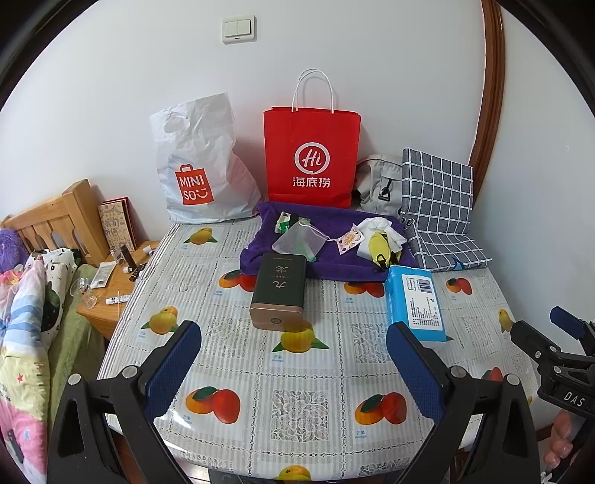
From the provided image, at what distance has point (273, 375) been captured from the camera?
307 mm

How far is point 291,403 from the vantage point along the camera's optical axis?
0.28 m

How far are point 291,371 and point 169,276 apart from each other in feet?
1.05

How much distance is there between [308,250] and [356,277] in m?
0.12

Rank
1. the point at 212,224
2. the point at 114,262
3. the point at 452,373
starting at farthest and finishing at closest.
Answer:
the point at 114,262
the point at 212,224
the point at 452,373

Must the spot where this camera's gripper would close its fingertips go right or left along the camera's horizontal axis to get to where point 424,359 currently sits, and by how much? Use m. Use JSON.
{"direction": "right", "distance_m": 0.052}

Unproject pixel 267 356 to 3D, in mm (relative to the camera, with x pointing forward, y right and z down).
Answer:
(328, -41, 151)

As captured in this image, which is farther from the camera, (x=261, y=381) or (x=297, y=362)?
(x=297, y=362)

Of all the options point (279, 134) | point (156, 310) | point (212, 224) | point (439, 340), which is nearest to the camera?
point (439, 340)

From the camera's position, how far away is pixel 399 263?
1.486 ft

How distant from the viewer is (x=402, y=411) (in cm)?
25.7

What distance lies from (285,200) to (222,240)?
199 mm

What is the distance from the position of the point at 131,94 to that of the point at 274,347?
813mm

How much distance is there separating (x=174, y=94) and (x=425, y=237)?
0.80 metres

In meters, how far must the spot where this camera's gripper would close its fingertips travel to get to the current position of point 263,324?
0.24

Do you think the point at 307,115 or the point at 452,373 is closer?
the point at 452,373

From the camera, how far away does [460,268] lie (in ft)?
1.51

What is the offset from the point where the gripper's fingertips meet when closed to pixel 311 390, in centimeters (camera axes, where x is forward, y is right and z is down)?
(16.0, 2.6, 15.6)

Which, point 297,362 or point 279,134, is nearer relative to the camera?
point 297,362

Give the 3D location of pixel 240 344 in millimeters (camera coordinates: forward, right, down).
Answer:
(340, -85, 138)

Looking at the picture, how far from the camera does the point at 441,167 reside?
0.49m

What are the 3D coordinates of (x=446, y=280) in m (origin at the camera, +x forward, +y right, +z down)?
(0.448, 0.356, 0.051)

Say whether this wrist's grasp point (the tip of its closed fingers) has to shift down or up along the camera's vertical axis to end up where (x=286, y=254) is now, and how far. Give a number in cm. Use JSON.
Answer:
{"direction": "up", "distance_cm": 4.1}

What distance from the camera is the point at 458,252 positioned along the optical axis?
0.48 m

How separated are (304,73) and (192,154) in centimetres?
36.7

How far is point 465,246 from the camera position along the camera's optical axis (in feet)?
1.64

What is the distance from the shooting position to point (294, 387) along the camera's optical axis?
29.4 centimetres
